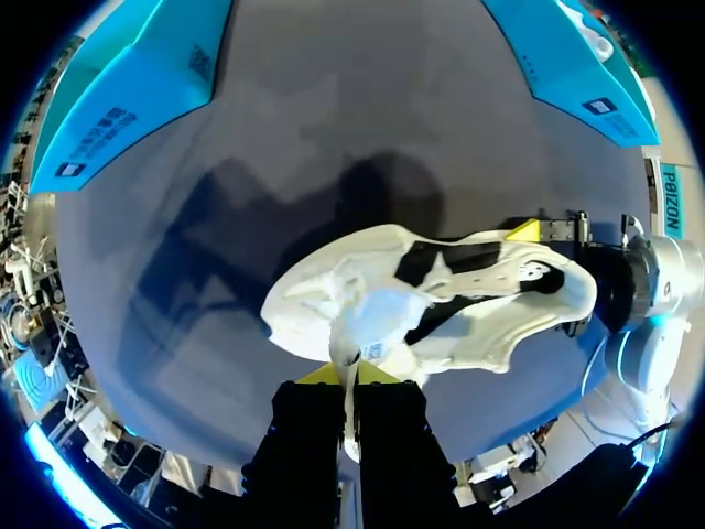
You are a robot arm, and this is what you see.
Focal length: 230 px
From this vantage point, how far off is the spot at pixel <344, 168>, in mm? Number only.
202

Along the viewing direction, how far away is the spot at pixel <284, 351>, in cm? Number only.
24.2

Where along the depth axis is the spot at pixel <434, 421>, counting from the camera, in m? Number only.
0.276

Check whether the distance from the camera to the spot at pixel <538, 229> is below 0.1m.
No

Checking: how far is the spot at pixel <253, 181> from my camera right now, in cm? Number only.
20.2

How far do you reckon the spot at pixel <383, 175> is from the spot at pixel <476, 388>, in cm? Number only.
30.1

